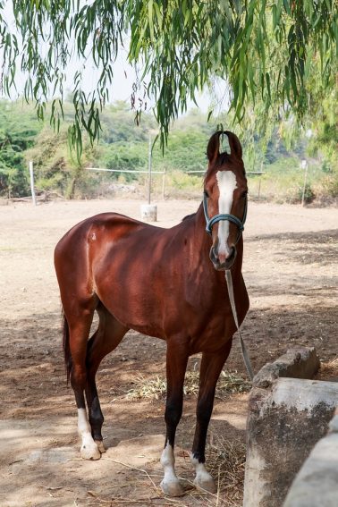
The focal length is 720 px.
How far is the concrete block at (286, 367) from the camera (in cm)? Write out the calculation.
Edge pixels: (252, 379), (320, 365)
Real size ≈ 40.3 cm
Size in the image = √((320 - 252)² + (379 - 365)²) = 69 px
Distance from the camera = focal length × real size / size in the image = 720 × 40.3 / 69 = 420.5 cm
